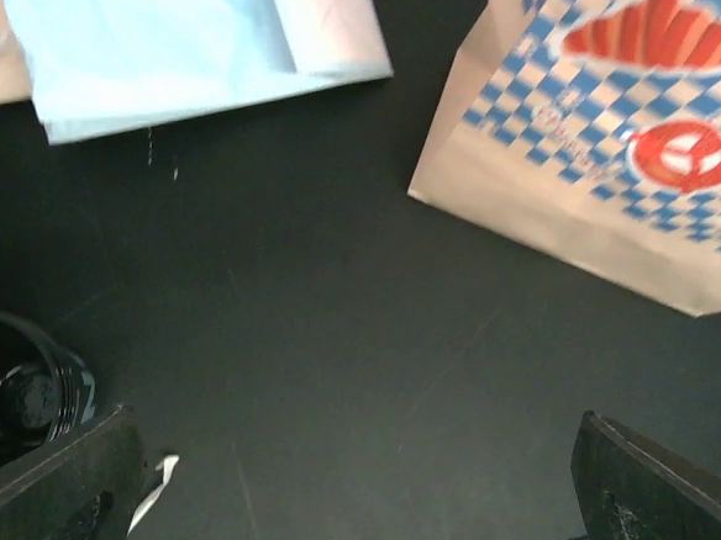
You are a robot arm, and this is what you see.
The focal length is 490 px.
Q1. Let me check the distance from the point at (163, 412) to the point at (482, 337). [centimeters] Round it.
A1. 23 cm

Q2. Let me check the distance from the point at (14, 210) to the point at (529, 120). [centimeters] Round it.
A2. 33 cm

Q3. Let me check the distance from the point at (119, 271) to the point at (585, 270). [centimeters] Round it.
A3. 36 cm

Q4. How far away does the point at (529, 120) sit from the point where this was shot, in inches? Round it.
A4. 11 in

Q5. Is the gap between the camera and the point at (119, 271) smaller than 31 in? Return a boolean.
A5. true

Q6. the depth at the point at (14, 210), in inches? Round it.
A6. 13 in

